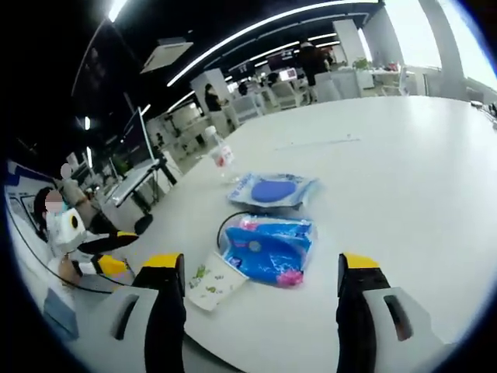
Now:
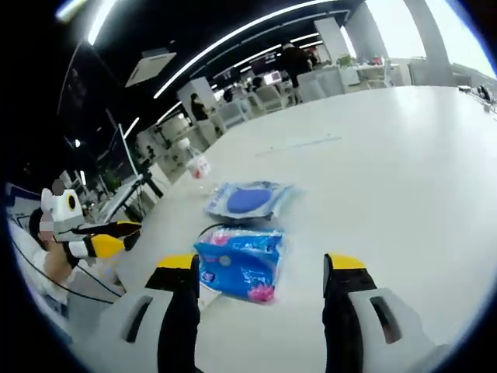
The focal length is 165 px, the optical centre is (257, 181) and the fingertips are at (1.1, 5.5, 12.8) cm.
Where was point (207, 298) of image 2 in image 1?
[236, 283]
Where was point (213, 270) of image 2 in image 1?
[241, 256]
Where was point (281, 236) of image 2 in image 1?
[310, 225]
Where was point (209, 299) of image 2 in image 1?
[237, 284]
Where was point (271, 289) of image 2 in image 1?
[300, 274]
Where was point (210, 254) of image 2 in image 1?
[240, 239]
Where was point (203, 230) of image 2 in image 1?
[228, 217]
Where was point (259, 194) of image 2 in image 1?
[284, 186]
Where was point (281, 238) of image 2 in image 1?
[310, 227]
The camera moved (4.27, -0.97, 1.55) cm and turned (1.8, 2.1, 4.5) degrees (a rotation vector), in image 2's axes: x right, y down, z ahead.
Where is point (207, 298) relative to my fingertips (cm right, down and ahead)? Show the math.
In image 1: (236, 283)
Lens distortion: too large to triangulate
Depth ≈ 17.2 cm
Right of the camera ≈ -6.7 cm
Down from the camera ≈ 15.9 cm
From the fingertips = (right, down, depth) - fingertips = (-6.7, 15.9, 17.2) - (1.1, 5.5, 12.8) = (-7.8, 10.4, 4.4) cm
If I closed now, would that point be between the fingertips? no
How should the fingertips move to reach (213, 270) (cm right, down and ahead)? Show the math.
In image 1: (241, 256)
Lens distortion: too large to triangulate
Depth ≈ 21.7 cm
Right of the camera ≈ -6.7 cm
Down from the camera ≈ 13.7 cm
From the fingertips = (right, down, depth) - fingertips = (-6.7, 13.7, 21.7) - (1.1, 5.5, 12.8) = (-7.8, 8.2, 8.9) cm
If I closed now, would that point be between the fingertips? no
